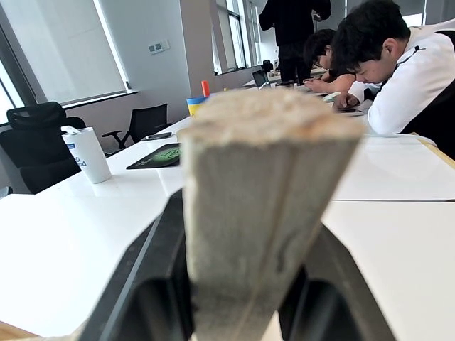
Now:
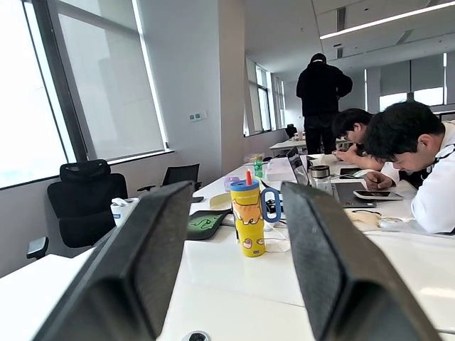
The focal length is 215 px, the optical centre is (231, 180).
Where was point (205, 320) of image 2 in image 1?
hidden
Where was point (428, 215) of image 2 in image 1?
[381, 119]
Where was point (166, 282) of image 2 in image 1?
on the gripper
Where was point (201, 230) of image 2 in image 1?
[168, 159]
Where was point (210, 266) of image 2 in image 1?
[174, 183]
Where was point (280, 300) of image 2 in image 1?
hidden
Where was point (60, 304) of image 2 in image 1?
on the gripper
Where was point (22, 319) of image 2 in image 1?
out of view
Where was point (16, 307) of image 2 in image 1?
out of view
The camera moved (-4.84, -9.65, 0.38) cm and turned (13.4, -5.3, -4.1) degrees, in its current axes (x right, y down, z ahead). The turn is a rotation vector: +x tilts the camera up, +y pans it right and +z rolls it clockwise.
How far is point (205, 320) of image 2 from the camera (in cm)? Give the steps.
In image 1: hidden, so can't triangulate
Depth ≈ 41.8 cm
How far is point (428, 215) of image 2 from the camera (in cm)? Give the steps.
In image 1: (381, 119)
Lens distortion: small
Corrected for the turn = (381, 119) rotated by (-13.4, 5.3, 4.1) degrees = (409, 180)
Disparity in y = 180 - 215 = -35 px
Pixels from centre = 180 - 180 = 0 px
Depth = (focal length × move down - pixels from centre × move ahead) / disparity = (215 × (-9.65) - 0 × 0.38) / (-35) = (-2074.75 - 0) / (-35) = -2074.75 / (-35) = 59.3 cm
